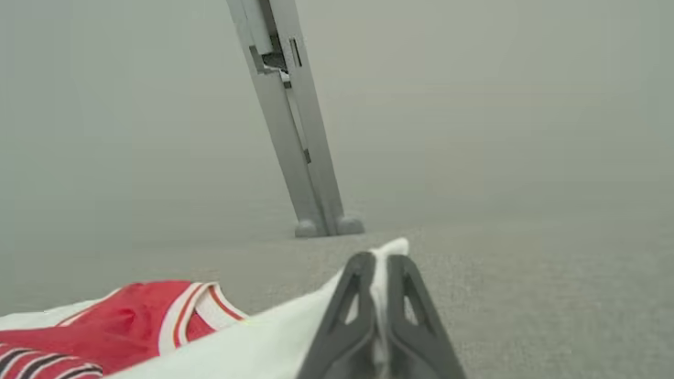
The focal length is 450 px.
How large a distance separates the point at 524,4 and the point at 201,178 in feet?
1.674

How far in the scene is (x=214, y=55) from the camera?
0.633 m

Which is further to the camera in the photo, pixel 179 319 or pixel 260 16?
pixel 260 16

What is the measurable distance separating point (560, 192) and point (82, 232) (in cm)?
78.7

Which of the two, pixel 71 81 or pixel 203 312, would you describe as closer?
pixel 203 312

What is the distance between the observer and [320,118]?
0.646 m

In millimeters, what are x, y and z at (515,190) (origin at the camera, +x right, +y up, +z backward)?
(256, -1, -639)

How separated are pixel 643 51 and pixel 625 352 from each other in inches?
18.21

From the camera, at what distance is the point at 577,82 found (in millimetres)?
563

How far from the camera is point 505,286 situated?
28.1cm

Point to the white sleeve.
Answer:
(379, 269)

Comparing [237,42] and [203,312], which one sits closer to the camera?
[203,312]

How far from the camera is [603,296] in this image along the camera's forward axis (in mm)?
255

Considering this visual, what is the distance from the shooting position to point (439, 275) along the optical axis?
310 mm

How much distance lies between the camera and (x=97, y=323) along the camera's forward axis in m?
0.292

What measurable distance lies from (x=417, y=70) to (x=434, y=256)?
1.090ft

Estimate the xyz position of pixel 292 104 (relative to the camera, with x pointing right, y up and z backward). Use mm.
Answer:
(-61, 118, -652)

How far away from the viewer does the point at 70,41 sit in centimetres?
65.6
